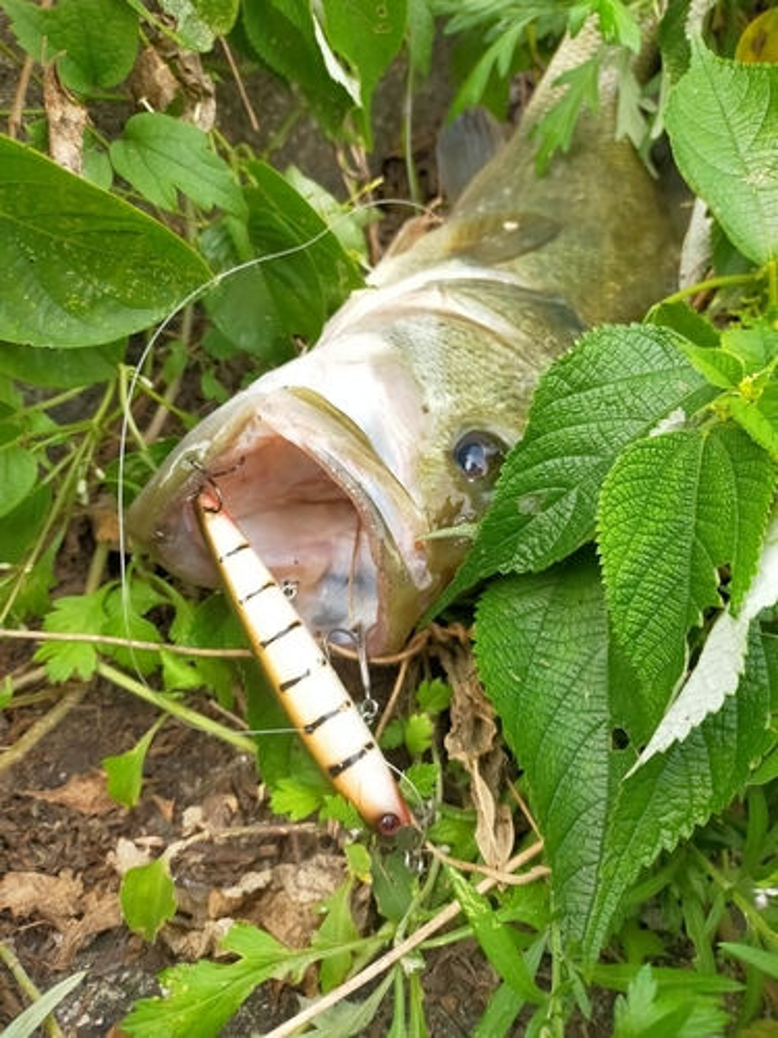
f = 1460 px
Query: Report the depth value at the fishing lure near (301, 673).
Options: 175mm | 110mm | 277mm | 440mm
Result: 440mm
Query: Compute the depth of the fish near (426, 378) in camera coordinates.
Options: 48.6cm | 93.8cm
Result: 48.6cm
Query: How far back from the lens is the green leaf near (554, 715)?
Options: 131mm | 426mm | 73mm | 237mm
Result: 426mm
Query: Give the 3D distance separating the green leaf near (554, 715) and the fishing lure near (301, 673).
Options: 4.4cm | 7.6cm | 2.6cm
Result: 7.6cm
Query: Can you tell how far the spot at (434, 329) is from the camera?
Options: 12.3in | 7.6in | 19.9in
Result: 19.9in
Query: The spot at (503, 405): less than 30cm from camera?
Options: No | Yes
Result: No
